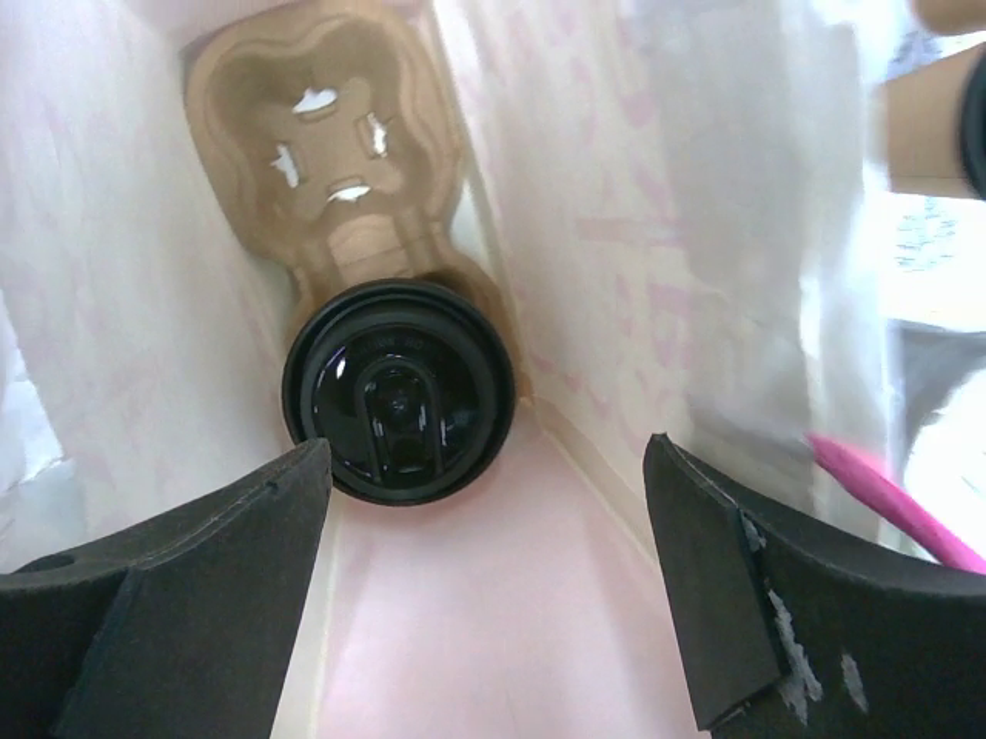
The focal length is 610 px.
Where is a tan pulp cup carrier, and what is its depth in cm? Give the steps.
Position in the image: (327, 131)
Opposite edges: (241, 241), (461, 183)
Size in the image = √((461 - 241)² + (241 - 183)²) = 228 px
Physical size ≈ 10.6 cm
Depth = focal length · physical size / size in the image = 610 · 10.6 / 228 = 28.4 cm
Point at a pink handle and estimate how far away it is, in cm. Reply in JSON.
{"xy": [843, 462], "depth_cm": 9.6}
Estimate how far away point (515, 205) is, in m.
0.250
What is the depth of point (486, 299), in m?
0.304
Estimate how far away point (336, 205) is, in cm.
28.7
